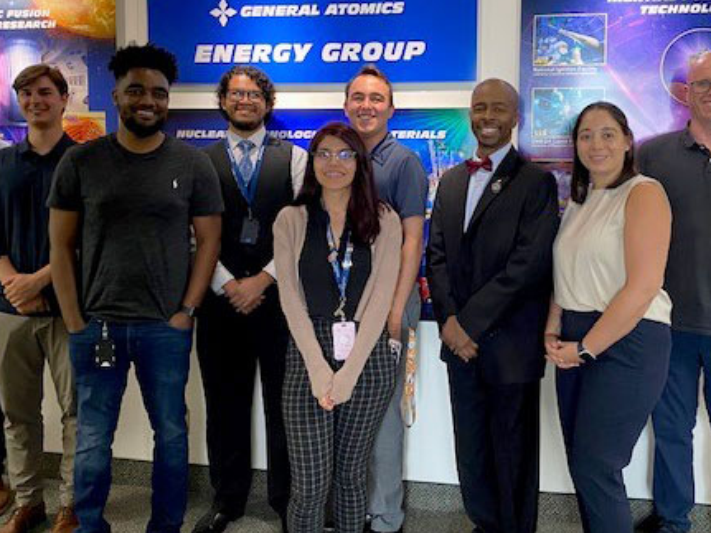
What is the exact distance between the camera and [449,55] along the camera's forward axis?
10.8 feet

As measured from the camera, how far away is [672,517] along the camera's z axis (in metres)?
3.01

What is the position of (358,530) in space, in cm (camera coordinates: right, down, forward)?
(1, 91, 260)

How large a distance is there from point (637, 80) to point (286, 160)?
1532mm

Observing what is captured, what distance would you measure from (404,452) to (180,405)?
1210 millimetres

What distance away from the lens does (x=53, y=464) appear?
12.4 feet

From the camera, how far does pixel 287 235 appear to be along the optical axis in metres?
2.49

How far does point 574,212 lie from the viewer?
2.46 meters

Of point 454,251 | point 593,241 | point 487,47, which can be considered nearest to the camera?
point 593,241

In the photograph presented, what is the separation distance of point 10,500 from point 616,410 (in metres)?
2.69

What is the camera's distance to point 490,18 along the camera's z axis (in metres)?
3.30

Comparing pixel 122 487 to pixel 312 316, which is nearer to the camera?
pixel 312 316

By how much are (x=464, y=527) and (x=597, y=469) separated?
44.0 inches

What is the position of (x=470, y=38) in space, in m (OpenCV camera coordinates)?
(0.50, -0.99, 3.28)

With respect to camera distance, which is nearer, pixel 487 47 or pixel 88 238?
pixel 88 238

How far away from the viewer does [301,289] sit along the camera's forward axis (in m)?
2.49

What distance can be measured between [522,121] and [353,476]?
170 cm

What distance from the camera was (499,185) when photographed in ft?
8.62

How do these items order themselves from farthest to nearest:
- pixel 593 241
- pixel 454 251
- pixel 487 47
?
pixel 487 47 > pixel 454 251 > pixel 593 241

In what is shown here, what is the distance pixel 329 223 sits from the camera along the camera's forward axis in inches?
98.6

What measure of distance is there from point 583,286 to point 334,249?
31.6 inches

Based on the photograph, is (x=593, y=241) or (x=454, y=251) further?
(x=454, y=251)

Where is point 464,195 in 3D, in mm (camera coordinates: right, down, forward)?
(396, -258, 2734)
